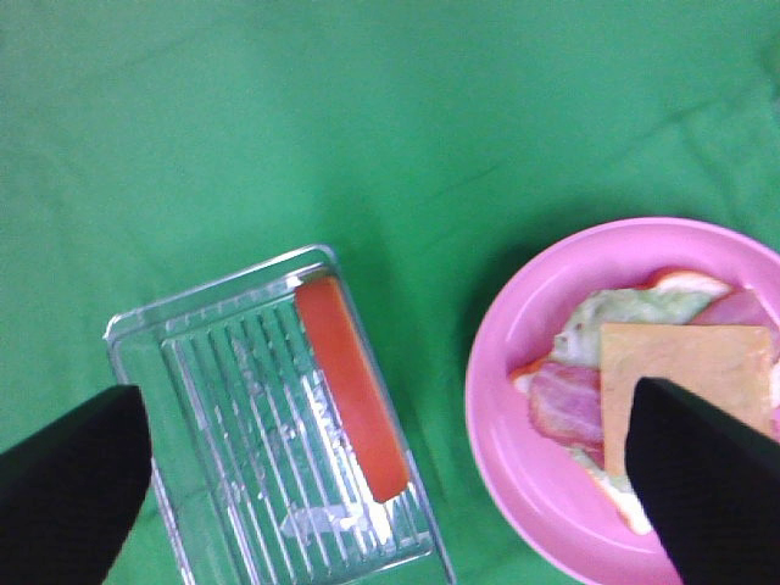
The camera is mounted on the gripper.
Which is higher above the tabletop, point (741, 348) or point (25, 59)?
Point (741, 348)
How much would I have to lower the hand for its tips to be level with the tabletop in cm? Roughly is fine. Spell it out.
Twenty-five centimetres
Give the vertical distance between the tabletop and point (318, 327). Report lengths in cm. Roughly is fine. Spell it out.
Thirteen centimetres
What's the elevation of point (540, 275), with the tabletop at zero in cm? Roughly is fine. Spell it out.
Two centimetres
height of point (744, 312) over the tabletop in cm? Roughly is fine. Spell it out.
Three centimetres
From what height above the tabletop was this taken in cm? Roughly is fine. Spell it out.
Thirty-seven centimetres
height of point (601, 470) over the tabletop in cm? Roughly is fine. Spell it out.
Three centimetres
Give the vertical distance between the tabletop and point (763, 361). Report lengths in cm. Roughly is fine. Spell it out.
Three centimetres
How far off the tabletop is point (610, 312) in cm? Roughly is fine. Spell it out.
Three centimetres
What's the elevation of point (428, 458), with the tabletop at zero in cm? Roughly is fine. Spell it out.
Zero centimetres
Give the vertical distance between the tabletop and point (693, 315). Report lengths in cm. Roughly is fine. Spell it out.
Three centimetres
